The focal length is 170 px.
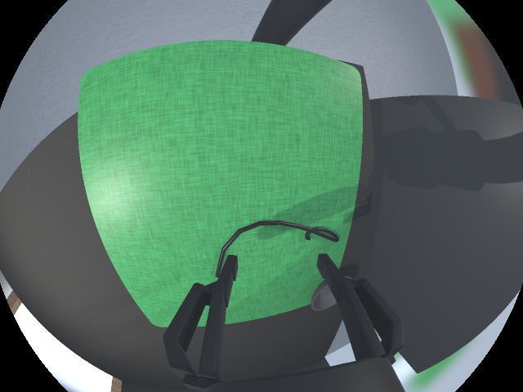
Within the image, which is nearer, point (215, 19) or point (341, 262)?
point (341, 262)

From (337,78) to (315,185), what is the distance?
0.130m

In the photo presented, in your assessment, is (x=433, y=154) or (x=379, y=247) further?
(x=379, y=247)

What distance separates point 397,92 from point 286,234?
1.549 m

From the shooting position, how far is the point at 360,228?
0.232 m

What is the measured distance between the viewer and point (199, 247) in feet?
0.557

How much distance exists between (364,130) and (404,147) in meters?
0.411

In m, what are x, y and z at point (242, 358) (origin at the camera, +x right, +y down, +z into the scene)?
(-0.050, 0.423, 0.300)

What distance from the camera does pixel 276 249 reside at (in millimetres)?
196

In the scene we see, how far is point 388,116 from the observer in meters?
0.428

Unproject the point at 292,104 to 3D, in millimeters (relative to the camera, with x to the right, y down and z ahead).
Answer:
(30, -88, 148)

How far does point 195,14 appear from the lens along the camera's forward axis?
45.8 cm

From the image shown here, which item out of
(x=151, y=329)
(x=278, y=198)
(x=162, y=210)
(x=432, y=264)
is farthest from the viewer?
(x=432, y=264)

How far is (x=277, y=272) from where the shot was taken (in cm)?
21.1

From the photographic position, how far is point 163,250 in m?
0.159

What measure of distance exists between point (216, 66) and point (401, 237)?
0.731 m

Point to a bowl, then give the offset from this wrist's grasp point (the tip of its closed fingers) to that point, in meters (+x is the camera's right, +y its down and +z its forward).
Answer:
[323,297], offset (0.097, 0.124, 0.112)

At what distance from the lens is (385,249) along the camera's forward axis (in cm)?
57.2
